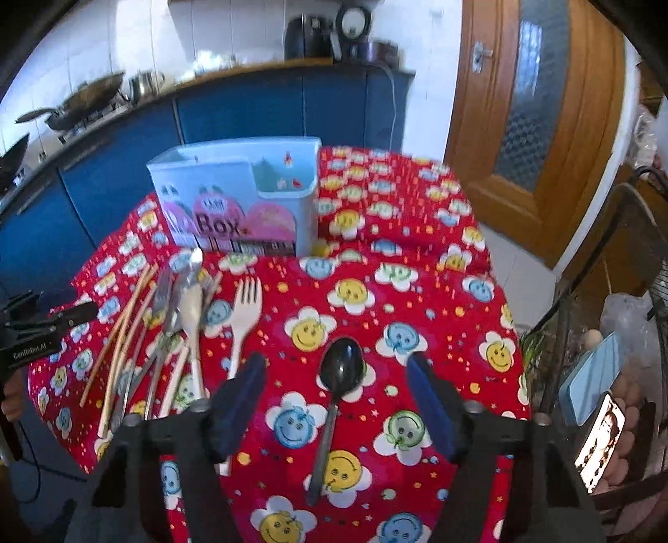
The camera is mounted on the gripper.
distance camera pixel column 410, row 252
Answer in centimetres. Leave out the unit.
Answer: 28.7
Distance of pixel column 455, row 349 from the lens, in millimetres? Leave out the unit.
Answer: 187
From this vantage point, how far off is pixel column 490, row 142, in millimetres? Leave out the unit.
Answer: 971
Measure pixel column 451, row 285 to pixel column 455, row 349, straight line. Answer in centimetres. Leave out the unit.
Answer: 7.0
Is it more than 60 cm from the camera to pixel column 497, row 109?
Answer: Yes.
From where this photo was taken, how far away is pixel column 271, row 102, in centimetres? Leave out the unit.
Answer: 68.1
